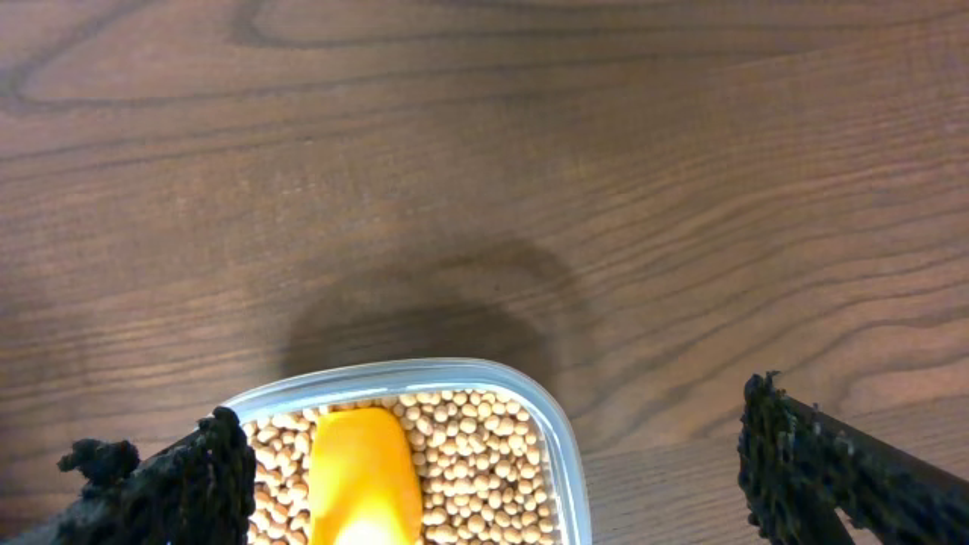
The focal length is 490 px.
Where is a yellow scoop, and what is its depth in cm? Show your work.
Position in the image: (365, 489)
Edge pixels: (309, 476), (415, 476)
Span in the image = 415 - 309 = 106 px
Actual span ~ 4.1 cm
Depth = focal length * actual span / span in the image = 490 * 4.1 / 106 = 19.0 cm
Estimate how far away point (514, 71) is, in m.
0.259
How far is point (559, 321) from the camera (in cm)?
25.6
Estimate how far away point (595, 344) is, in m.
0.256
